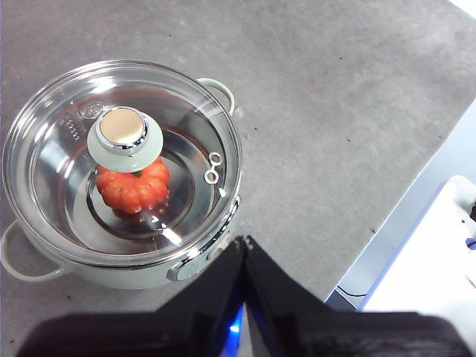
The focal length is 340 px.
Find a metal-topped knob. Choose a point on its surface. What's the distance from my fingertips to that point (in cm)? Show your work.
Where the fingertips would meet: at (243, 247), depth: about 13.3 cm
Metal-topped knob: at (124, 139), depth: about 31.5 cm
Forward = object depth - fingertip depth = 31.5 - 13.3 = 18.2 cm
Right of the fingertips: about -11.1 cm
Down from the fingertips: about -6.4 cm
Straight-line distance = sqrt(forward^2 + right^2 + down^2) = sqrt(18.2^2 + (-11.1)^2 + (-6.4)^2) = 22.3 cm
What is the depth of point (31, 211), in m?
0.332
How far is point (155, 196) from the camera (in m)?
0.402
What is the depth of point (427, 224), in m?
0.537
